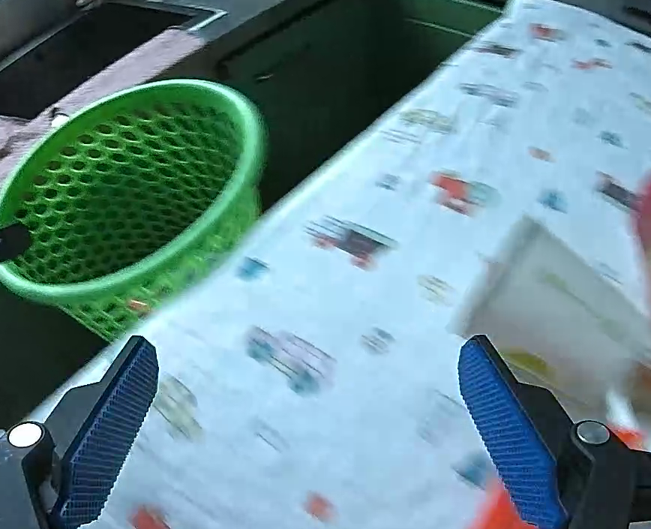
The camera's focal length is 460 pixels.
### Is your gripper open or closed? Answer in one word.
Open

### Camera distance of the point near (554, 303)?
approximately 7in

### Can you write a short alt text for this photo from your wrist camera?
Blue-padded gripper fingers above a white cloth printed with vehicles, with a green perforated basket beside it.

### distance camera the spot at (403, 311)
approximately 10in

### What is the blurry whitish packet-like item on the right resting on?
The patterned white cloth

